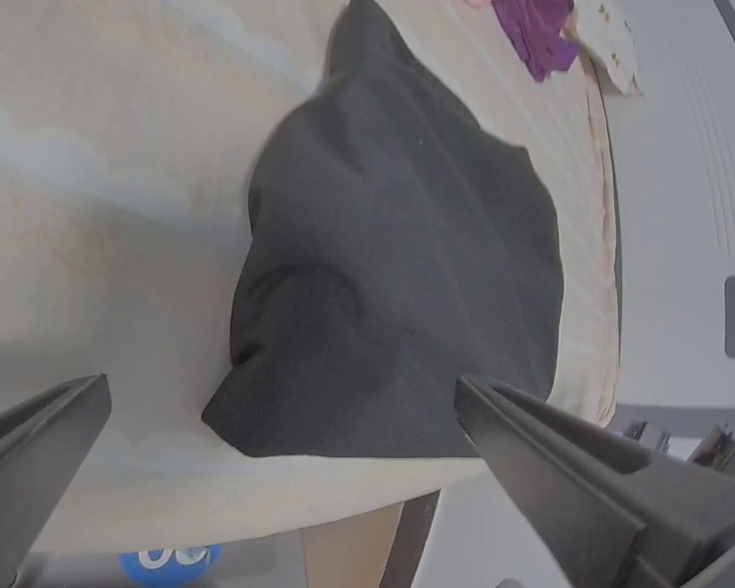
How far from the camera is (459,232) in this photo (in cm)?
18.2

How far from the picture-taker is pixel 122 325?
3.71 inches

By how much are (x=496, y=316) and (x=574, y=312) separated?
1.200ft

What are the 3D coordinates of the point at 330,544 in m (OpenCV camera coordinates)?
(-0.060, 0.596, 0.844)

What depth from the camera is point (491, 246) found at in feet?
0.693

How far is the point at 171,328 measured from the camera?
106 mm

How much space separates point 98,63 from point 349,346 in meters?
0.119

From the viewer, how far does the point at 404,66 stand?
0.503 ft

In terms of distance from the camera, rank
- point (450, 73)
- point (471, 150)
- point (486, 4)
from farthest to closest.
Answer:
1. point (486, 4)
2. point (450, 73)
3. point (471, 150)

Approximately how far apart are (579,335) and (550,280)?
322 millimetres

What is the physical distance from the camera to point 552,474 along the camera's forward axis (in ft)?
0.234

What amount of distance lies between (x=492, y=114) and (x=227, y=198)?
0.880 ft

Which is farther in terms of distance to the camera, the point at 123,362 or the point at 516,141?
the point at 516,141

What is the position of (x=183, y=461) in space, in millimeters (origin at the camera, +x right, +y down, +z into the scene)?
(-57, 58, 113)

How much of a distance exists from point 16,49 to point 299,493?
191 millimetres

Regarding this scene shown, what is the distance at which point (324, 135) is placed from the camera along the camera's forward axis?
4.94 inches

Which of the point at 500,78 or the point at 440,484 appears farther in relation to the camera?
the point at 500,78

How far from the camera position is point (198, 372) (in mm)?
114

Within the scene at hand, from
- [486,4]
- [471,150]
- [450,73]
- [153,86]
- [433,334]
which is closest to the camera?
[153,86]

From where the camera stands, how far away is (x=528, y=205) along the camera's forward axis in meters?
0.246

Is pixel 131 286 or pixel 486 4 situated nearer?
pixel 131 286

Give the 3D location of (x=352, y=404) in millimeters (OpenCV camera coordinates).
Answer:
(-4, 38, 131)

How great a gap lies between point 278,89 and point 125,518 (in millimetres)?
166
